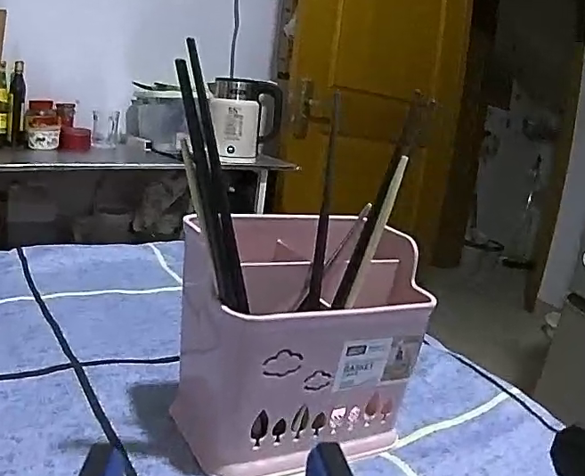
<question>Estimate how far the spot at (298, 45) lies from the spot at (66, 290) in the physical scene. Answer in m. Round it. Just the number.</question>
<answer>1.3</answer>
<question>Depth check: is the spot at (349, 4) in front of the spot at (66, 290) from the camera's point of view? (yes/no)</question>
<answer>no</answer>
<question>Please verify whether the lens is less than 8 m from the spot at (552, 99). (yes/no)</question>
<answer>yes</answer>
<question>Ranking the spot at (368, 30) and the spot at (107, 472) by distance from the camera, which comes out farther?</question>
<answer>spot at (368, 30)</answer>
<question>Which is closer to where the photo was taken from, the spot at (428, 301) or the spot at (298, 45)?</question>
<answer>spot at (428, 301)</answer>
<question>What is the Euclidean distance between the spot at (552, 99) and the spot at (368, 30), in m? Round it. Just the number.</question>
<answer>2.3</answer>
